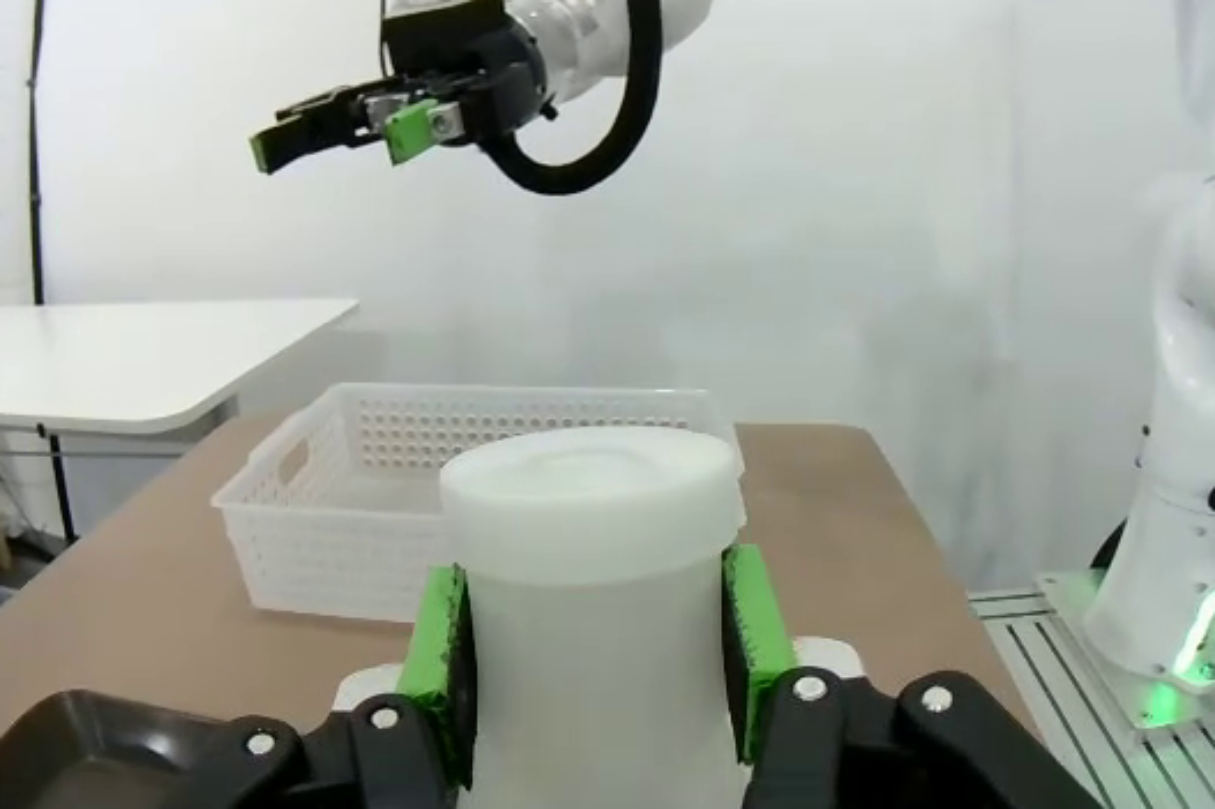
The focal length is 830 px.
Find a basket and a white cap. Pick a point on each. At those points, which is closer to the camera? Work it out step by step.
Basket: at (335, 526), depth ≈ 42.0 cm
White cap: at (570, 508), depth ≈ 11.7 cm
Comparison: 11.7 < 42.0
Closer: white cap
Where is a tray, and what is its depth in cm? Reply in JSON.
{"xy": [84, 768], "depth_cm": 30.8}
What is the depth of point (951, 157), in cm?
131.8
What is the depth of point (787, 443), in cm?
67.6
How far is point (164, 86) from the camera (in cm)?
160.0
